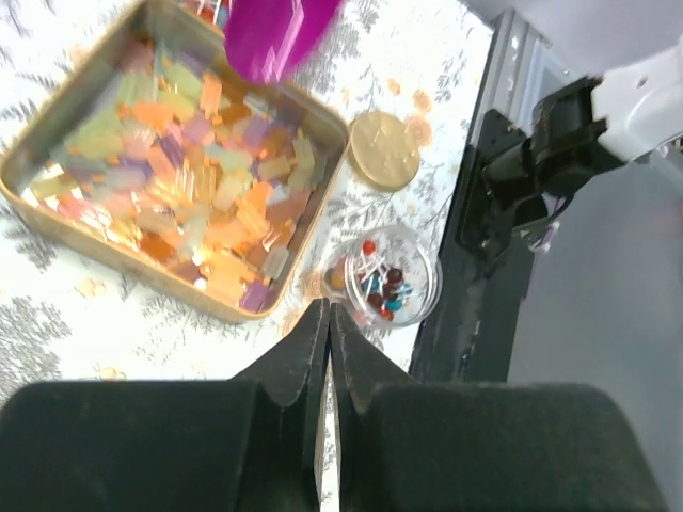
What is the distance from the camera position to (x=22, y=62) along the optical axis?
0.30m

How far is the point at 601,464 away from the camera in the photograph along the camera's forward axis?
0.097 feet

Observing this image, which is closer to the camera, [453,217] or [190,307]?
[190,307]

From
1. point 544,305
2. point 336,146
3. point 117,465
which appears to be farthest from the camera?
point 544,305

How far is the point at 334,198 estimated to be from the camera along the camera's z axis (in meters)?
0.39

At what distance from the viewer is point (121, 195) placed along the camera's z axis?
0.30 metres

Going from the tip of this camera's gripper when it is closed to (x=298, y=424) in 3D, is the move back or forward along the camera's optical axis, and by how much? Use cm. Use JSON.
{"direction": "back", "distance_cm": 10.3}

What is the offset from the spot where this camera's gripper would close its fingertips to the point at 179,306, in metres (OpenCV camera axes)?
(-0.112, 0.017, 0.159)

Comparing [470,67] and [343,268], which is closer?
[343,268]

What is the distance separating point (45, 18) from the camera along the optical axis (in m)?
0.31

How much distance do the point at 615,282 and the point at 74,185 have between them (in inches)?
25.32

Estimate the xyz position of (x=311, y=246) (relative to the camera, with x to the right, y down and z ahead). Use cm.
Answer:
(-1.9, -1.1, 37.0)

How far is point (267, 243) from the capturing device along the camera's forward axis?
13.10 inches

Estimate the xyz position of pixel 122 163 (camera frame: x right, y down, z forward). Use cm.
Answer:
(-15.2, -6.9, 30.0)

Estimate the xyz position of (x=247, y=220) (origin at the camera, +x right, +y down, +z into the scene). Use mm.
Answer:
(-68, -31, 332)

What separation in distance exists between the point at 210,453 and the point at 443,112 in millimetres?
512

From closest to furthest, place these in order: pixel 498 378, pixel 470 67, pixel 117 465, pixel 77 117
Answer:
pixel 117 465
pixel 77 117
pixel 498 378
pixel 470 67

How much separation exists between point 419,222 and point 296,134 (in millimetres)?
157

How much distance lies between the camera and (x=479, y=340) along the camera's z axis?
43.5cm

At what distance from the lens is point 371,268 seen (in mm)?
359

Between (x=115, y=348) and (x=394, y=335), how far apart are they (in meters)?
0.23

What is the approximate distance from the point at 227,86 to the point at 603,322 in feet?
1.75

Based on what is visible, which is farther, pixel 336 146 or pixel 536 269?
pixel 536 269

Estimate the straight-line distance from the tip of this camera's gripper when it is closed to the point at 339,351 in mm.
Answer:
54

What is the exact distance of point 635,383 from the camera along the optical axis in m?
0.55

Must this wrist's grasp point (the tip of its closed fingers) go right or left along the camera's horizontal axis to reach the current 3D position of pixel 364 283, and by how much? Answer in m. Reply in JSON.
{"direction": "right", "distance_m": 0.027}

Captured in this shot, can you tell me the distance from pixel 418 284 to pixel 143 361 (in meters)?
0.22
